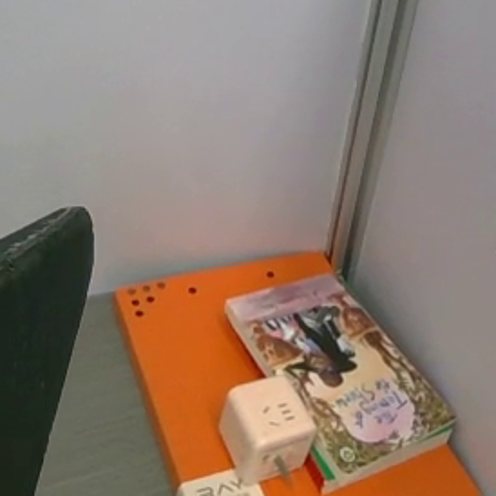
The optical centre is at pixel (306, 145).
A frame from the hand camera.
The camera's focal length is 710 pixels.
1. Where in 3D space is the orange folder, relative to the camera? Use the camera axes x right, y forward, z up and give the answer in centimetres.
(-10.9, 65.3, -19.4)
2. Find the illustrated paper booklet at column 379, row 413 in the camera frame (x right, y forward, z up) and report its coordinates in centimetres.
(6.2, 60.7, -23.0)
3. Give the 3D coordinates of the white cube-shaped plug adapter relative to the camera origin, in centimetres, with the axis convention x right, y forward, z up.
(-3.2, 54.6, -21.4)
